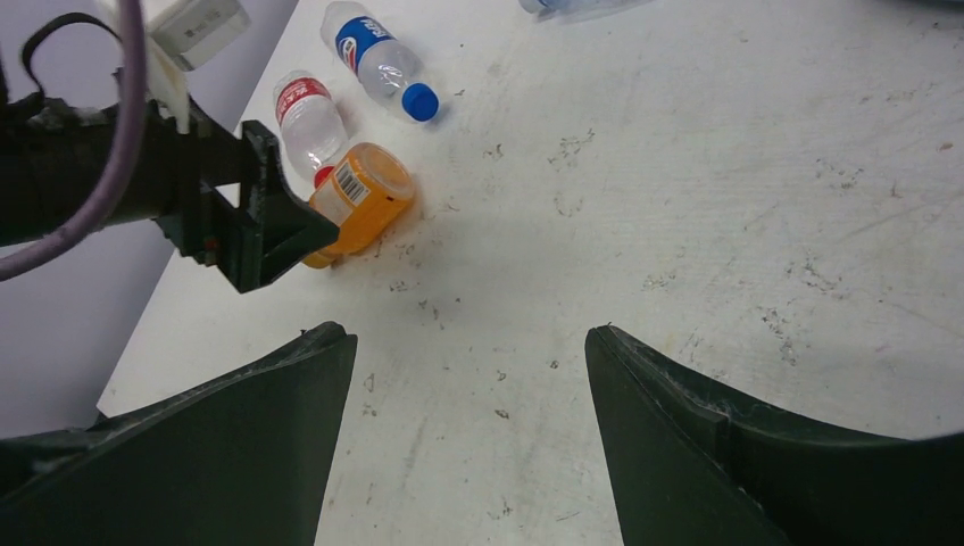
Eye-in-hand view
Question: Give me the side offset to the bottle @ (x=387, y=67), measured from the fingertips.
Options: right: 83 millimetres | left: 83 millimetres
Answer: left: 83 millimetres

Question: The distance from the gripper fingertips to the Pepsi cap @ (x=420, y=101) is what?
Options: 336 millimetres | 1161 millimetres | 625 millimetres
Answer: 336 millimetres

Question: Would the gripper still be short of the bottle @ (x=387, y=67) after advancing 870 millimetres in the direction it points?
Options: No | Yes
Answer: No

